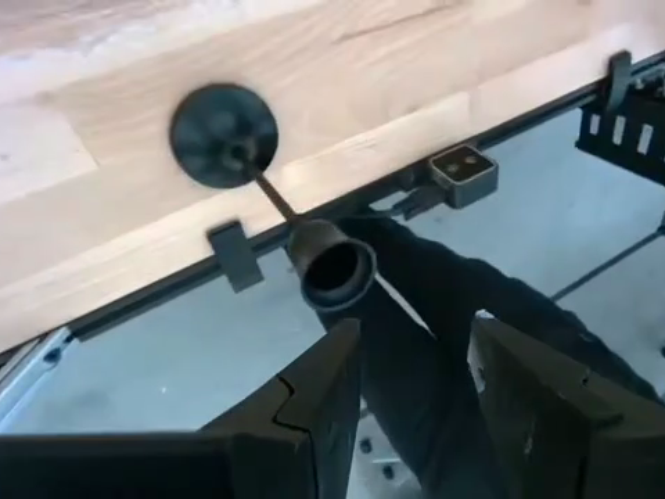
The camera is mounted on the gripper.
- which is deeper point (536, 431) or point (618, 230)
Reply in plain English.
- Point (618, 230) is more distant.
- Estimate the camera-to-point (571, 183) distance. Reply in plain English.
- Roughly 1.88 m.
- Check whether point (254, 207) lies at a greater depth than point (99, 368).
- nope
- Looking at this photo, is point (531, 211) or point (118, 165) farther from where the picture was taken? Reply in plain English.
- Point (531, 211) is the more distant one.
